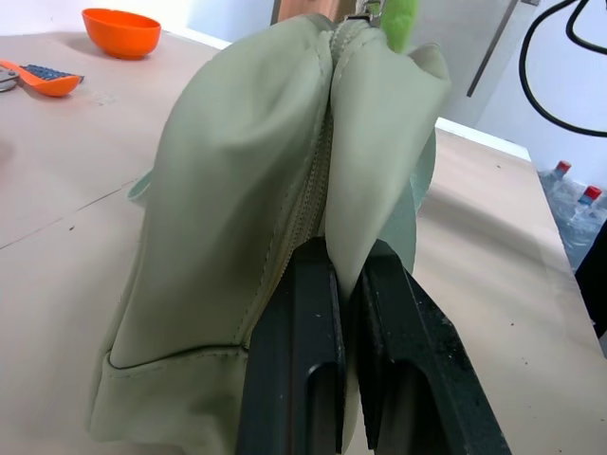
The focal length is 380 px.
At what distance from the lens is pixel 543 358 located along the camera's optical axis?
10.03 inches

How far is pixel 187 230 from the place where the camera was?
88 mm

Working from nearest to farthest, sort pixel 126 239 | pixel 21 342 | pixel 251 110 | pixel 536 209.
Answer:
pixel 251 110
pixel 21 342
pixel 126 239
pixel 536 209

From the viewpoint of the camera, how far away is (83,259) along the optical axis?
0.736ft

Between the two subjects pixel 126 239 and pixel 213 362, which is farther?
pixel 126 239

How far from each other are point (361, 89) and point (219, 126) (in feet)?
0.11

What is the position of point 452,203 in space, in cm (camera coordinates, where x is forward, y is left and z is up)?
(42.4, -16.6, 2.6)

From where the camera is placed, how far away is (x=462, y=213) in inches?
16.04

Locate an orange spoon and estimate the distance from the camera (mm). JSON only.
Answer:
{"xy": [37, 80], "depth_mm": 388}

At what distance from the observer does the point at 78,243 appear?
234 millimetres

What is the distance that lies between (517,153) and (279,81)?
72.8 cm

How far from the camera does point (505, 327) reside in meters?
0.27

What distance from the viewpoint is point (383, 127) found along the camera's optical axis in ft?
0.27

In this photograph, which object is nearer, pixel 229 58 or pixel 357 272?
pixel 357 272

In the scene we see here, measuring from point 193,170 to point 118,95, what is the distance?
432mm

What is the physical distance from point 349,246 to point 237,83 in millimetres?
53

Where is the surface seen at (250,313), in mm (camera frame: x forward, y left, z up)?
(100, 15, -23)

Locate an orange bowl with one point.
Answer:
(120,27)

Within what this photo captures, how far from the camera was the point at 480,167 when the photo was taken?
0.57 metres
